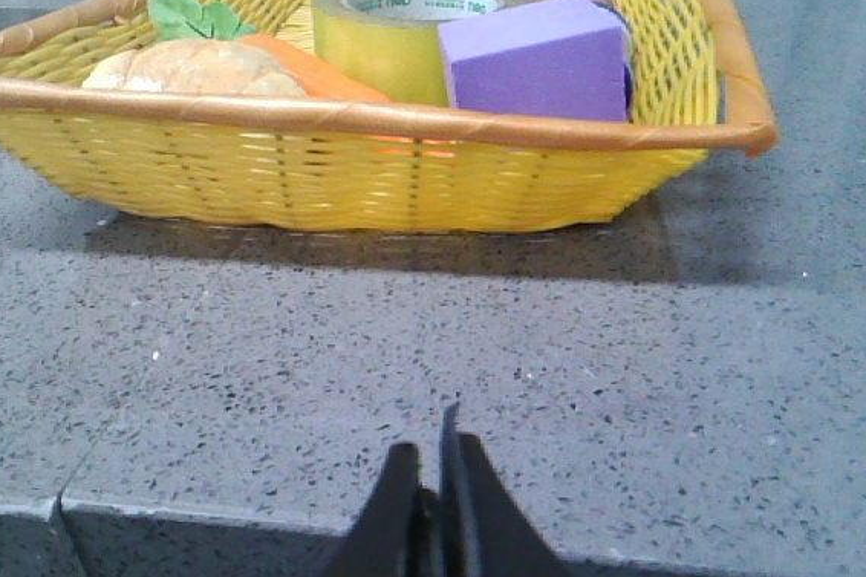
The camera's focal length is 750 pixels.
> Give the fingertip-relative position of the tape at (374,25), gripper frame. I need it in millimeters. Leave out the unit. Use signs: + is left and down and forward.
(+26, -64, +261)
> How much does the wrist need to advance for the fingertips to be even with the purple block at (543,57) (millimeters)? Leave out the unit.
177
> how do i move the hand so it points straight at the purple block at (543,57), left/right and up/down
I need it in millimeters. Leave out the unit. Use signs: + is left and down.
(-38, -55)
> Distance from the jaw tips to the yellow basket at (302,164) along the approach axis (millimeters)? Leave out the unit.
153
> Which way is the yellow basket at (302,164) from the gripper, left or right?
left
